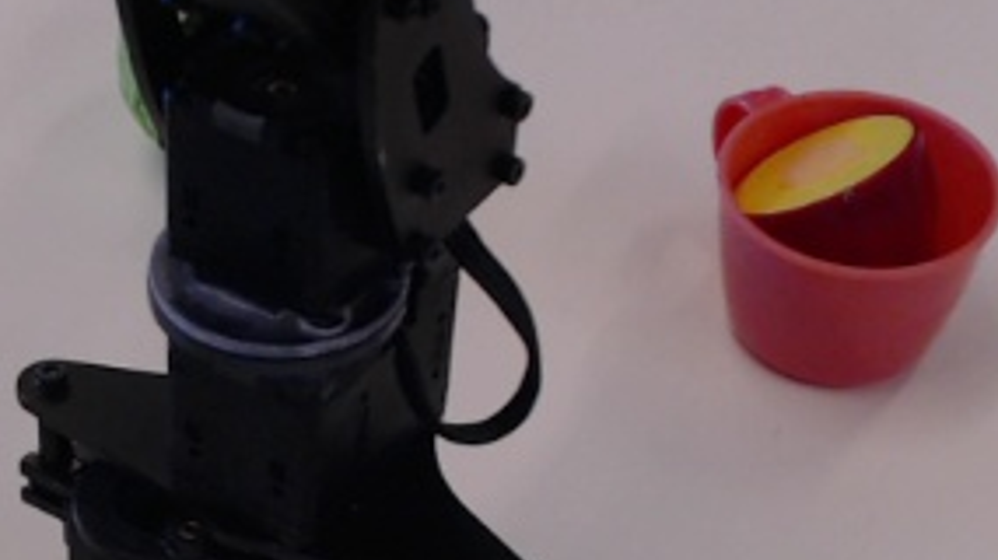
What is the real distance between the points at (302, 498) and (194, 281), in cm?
4.0
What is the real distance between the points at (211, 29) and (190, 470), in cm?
7.3
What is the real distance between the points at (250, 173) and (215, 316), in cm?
2.5
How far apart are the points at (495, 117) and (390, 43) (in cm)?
3.9
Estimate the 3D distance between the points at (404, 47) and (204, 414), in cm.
7.8
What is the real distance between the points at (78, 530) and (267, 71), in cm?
10.1
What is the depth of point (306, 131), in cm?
29.5
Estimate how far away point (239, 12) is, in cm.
28.1
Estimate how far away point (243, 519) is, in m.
0.348
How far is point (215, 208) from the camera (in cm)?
31.3
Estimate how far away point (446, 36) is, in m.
0.293
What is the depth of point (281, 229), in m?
0.305
